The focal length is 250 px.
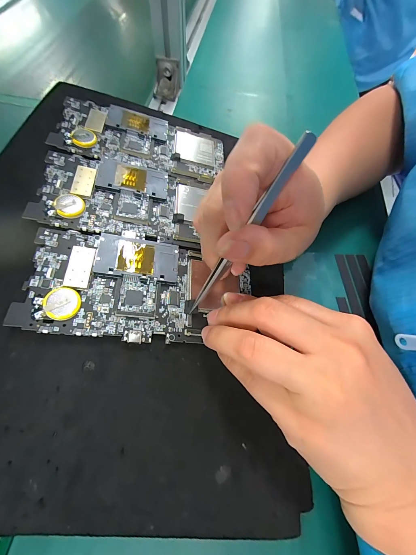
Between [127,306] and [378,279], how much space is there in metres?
0.222

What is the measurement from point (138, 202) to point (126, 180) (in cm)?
2.1

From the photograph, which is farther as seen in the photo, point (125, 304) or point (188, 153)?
point (188, 153)

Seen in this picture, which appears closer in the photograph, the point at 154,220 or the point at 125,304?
the point at 125,304

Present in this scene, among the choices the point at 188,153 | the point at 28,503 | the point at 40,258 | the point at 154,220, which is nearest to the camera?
the point at 28,503

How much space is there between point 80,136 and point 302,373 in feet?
0.803

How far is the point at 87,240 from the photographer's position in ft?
0.584

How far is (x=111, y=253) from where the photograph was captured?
175mm

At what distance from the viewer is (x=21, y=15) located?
2.357 ft

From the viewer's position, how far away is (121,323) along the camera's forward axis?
0.526 ft

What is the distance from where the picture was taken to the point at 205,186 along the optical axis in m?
0.235

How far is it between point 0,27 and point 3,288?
1047 mm

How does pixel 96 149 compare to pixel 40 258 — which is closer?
pixel 40 258

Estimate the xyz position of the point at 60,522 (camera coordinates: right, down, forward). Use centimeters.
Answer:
(-6.8, 11.3, 11.6)

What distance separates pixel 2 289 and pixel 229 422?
16.2 cm

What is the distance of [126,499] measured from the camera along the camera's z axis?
126 mm

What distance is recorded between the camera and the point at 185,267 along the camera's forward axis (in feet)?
0.638

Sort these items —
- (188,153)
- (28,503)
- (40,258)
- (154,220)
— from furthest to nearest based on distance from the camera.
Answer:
(188,153), (154,220), (40,258), (28,503)

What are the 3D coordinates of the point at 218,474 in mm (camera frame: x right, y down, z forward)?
(6, 111, 143)

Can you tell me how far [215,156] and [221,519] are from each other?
11.29 inches

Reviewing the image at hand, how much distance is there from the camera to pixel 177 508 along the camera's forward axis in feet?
0.429

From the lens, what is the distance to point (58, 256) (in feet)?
0.544

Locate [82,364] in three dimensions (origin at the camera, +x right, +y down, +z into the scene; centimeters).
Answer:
(-7.5, 5.2, 15.0)
